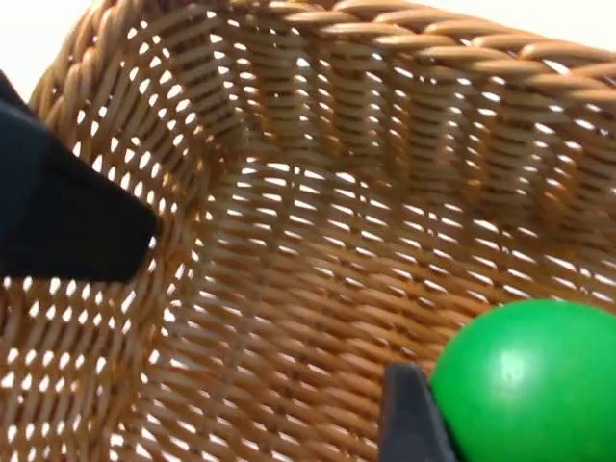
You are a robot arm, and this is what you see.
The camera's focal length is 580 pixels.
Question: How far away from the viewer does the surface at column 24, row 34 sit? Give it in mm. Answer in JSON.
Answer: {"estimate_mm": 363}

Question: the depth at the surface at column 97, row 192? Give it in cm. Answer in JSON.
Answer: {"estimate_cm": 15}

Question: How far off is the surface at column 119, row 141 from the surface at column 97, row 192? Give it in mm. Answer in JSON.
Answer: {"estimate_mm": 30}

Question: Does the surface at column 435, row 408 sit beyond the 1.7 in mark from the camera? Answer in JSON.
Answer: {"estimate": true}

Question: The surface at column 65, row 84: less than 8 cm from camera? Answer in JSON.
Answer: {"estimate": false}

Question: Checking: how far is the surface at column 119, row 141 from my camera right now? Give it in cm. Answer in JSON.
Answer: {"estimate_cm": 18}

